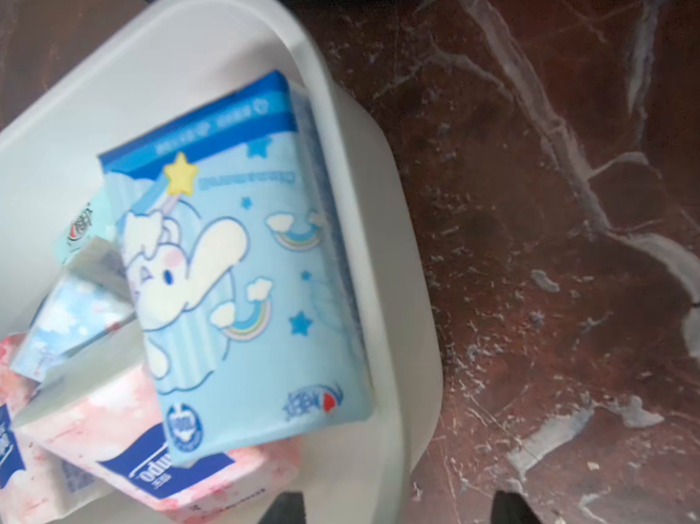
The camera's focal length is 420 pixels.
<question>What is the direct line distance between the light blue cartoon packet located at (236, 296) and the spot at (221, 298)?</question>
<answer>0.4 centimeters.</answer>
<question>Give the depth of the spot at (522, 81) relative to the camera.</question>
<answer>13.7 centimeters.</answer>
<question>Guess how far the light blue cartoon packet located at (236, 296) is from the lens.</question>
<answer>9.4 centimeters.</answer>
